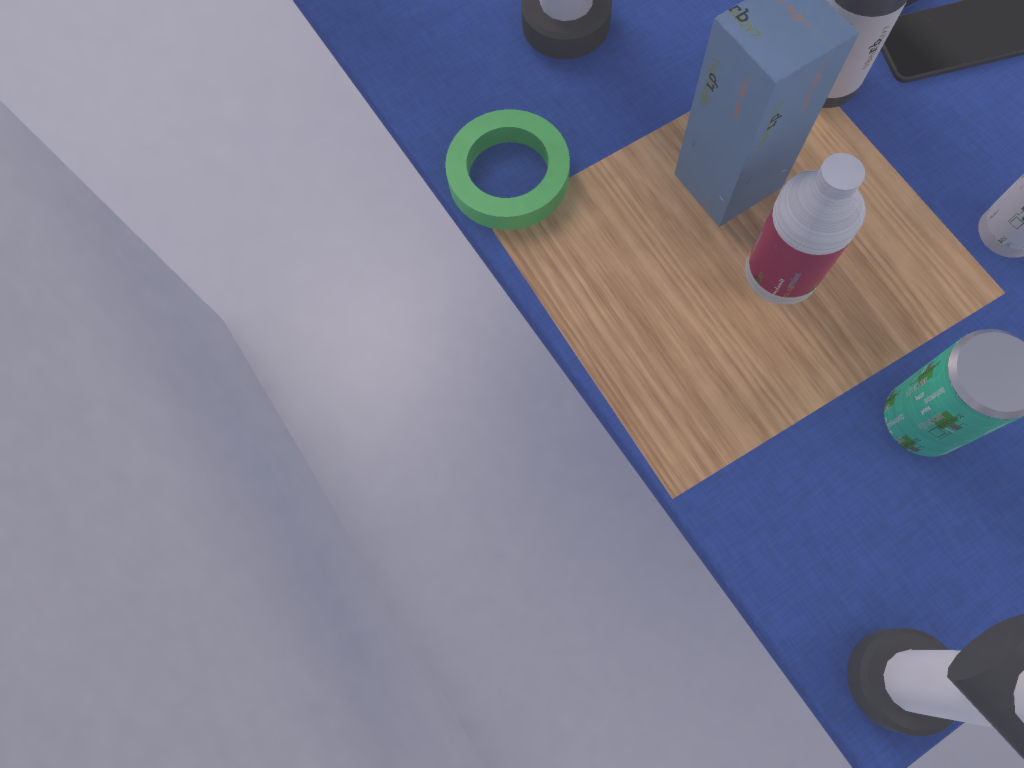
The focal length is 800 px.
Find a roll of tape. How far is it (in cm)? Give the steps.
Pixel: (504, 132)
Edge pixels: (446, 169), (568, 169)
Span in the image = 568 − 446 = 122 px
Actual span ≈ 11.2 cm
Distance = focal length × actual span / span in the image = 800 × 11.2 / 122 = 73.4 cm
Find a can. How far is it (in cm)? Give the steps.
Pixel: (959, 394)
Edge pixels: (940, 354), (981, 436)
Span in the image = √((981 − 940)² + (436 − 354)²) = 92 px
Actual span ≈ 6.8 cm
Distance = focal length × actual span / span in the image = 800 × 6.8 / 92 = 59.1 cm
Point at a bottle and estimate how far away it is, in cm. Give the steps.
Pixel: (807, 230)
Edge pixels: (775, 203), (842, 251)
Span in the image = √((842 − 775)² + (251 − 203)²) = 82 px
Actual span ≈ 6.3 cm
Distance = focal length × actual span / span in the image = 800 × 6.3 / 82 = 61.5 cm
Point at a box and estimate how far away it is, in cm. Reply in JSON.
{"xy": [759, 99], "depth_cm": 56.7}
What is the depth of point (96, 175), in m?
1.787
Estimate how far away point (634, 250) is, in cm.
72.5
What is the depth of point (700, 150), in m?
0.680
